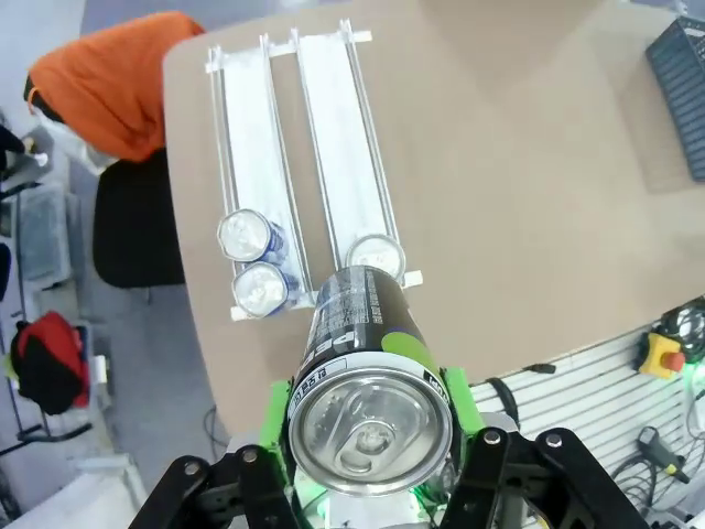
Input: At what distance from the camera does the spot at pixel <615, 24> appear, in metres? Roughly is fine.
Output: Roughly 0.53 m.
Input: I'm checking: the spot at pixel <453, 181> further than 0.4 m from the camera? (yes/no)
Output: Yes
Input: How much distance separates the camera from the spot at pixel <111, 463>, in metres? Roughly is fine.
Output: 1.36 m from the camera.
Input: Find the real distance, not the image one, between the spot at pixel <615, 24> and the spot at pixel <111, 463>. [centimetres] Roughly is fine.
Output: 218 cm
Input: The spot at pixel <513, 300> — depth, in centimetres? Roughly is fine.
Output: It's 51 cm away.
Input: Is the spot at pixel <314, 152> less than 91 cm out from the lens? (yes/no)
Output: Yes
